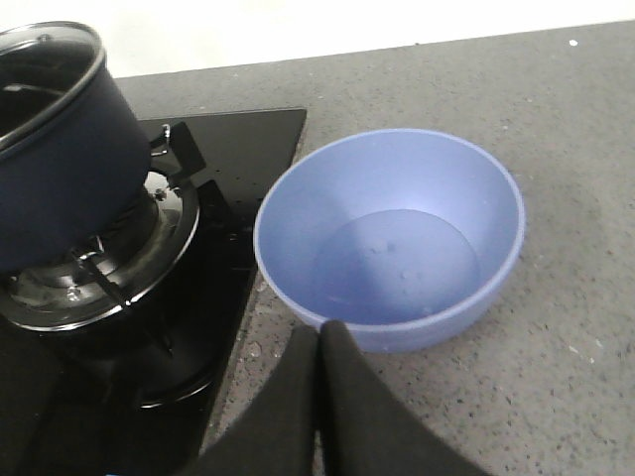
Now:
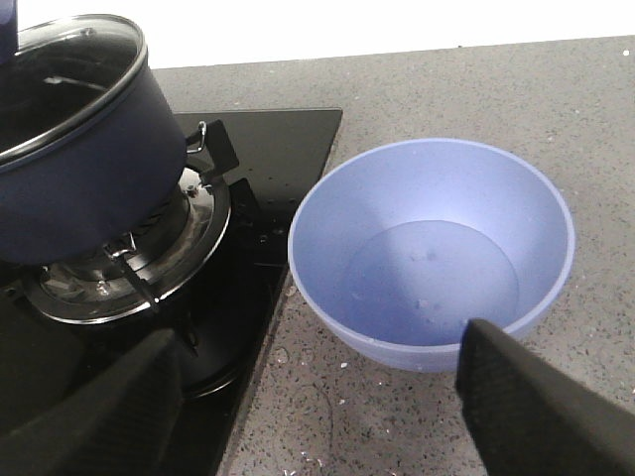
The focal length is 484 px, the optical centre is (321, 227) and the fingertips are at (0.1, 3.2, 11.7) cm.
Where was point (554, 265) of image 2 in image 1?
[508, 244]
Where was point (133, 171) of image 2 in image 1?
[96, 173]
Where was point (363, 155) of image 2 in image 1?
[324, 148]
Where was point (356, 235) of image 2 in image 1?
[322, 227]
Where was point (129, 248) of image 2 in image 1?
[96, 251]
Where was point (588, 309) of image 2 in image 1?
[546, 286]
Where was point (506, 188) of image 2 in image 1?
[462, 174]
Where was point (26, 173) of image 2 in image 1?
out of view
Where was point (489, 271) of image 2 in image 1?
[451, 254]
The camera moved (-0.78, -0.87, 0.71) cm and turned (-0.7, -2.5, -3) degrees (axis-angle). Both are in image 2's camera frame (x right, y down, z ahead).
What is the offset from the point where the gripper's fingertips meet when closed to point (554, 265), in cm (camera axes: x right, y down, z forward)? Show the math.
Same point in image 1: (508, 244)
Lens distortion: small
Without the rotation = (508, 244) rotated by (0.7, 2.5, 3) degrees = (532, 249)
Disparity in x = 532 - 554 = -22 px
Pixels from centre = 532 - 321 = 211 px
Depth = (focal length · move right - pixels from centre · move ahead) / disparity = (484 · (-0.78) - 211 · 0.71) / (-22) = (-377.52 - 149.81) / (-22) = -527.33 / (-22) = 24.0 cm
Right of the camera = (x - centre x) · depth / focal length = (554 - 321) · 24.0 / 484 = 11.6 cm
Down from the camera = (y - centre y) · depth / focal length = (265 - 227) · 24.0 / 484 = 1.9 cm
Offset = (right, down, depth) - fingertips = (11.6, 1.9, 24.0) - (0.1, 3.2, 11.7) = (11.5, -1.3, 12.3) cm
If I closed now, would that point be between the fingertips? no
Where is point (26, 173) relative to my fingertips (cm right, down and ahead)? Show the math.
Same point in image 1: out of view, so can't triangulate
Depth ≈ 25.9 cm
Right of the camera ≈ -15.6 cm
Down from the camera ≈ -2.9 cm
Offset = (right, down, depth) - fingertips = (-15.6, -2.9, 25.9) - (0.1, 3.2, 11.7) = (-15.7, -6.1, 14.2) cm
If I closed now, would that point be between the fingertips? no
